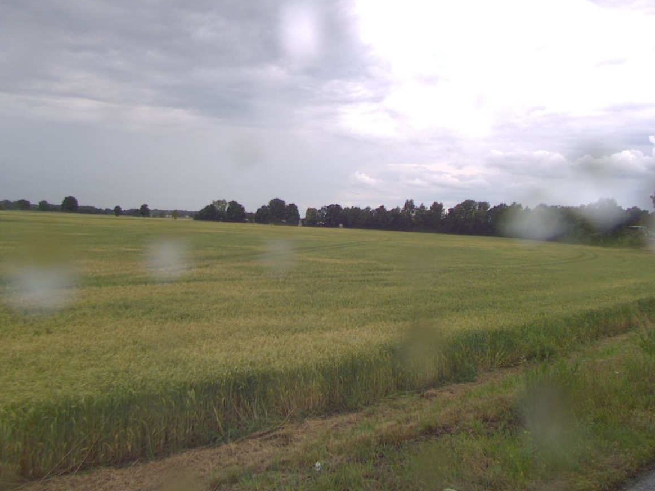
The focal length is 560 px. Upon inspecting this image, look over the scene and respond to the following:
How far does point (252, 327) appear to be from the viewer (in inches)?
432

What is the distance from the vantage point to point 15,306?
40.6 feet

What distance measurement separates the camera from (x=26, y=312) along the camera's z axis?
11.7m

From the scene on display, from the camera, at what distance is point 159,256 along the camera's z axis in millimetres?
32220

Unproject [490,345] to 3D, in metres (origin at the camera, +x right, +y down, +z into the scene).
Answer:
(3.13, 1.83, 10.85)

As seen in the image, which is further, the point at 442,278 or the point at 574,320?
the point at 442,278

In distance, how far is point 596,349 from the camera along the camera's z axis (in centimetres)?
1058

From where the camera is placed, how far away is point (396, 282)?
22001 millimetres

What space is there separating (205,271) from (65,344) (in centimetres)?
1456

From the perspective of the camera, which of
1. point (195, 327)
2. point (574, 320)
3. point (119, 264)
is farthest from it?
point (119, 264)

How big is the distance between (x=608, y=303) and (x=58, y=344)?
13991 millimetres

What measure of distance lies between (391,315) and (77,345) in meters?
7.25

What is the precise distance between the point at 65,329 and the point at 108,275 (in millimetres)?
10980

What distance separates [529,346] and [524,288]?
12.2 metres

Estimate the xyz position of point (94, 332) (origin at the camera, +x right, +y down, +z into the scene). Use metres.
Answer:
(-4.17, 1.51, 9.86)

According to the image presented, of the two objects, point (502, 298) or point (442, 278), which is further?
point (442, 278)

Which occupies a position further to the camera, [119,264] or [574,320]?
[119,264]

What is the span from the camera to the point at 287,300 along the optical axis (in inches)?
618

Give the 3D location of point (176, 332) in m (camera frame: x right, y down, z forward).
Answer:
(-2.78, 1.55, 10.21)

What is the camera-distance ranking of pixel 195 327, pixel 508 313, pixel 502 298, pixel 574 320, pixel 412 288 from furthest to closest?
pixel 412 288 > pixel 502 298 > pixel 508 313 > pixel 574 320 > pixel 195 327

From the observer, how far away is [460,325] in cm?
1148

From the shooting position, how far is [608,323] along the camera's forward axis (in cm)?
1484

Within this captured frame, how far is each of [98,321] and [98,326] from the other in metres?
0.23
